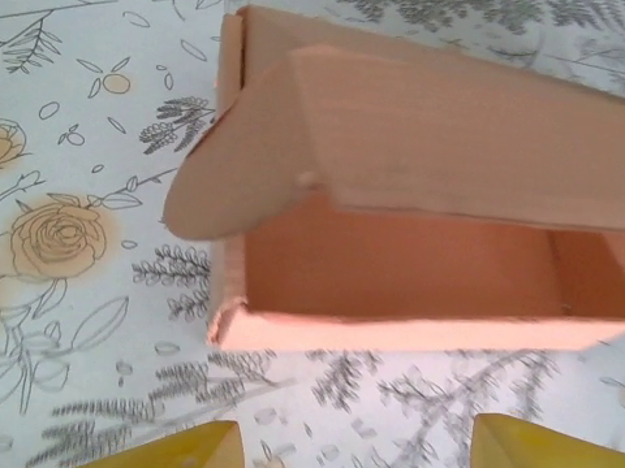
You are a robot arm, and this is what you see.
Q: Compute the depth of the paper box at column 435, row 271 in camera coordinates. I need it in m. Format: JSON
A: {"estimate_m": 0.194}
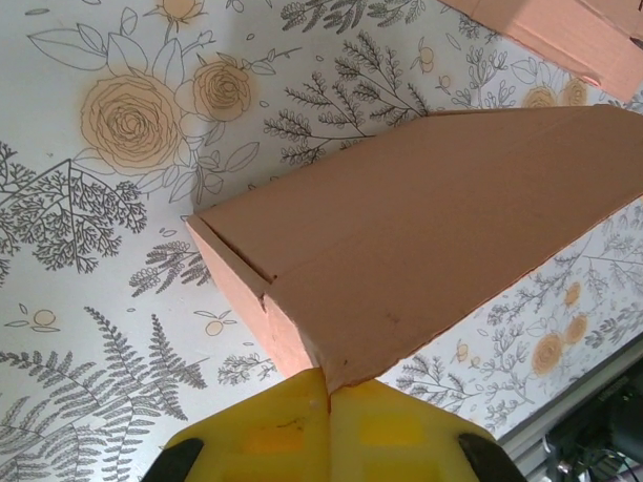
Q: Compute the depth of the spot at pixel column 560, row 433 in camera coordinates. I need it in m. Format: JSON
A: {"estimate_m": 0.382}
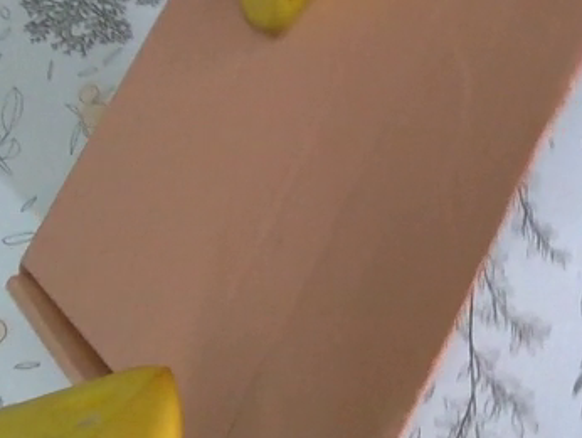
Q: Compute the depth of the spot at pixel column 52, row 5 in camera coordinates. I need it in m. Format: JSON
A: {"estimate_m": 0.306}
